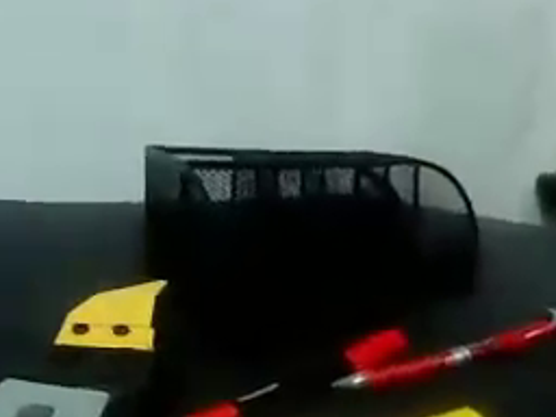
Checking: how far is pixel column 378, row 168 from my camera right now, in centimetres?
about 37.5cm
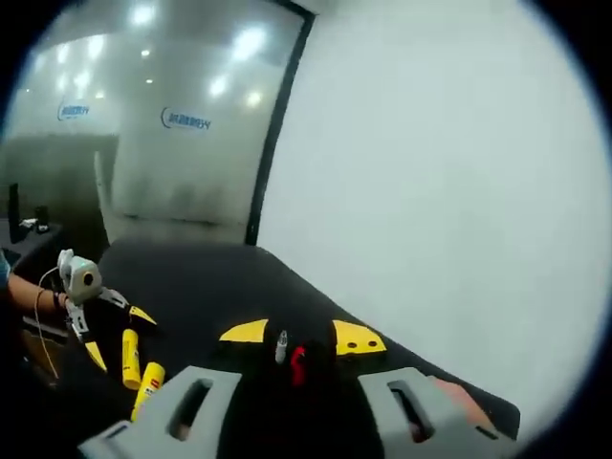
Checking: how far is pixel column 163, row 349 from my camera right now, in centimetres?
about 23.7cm
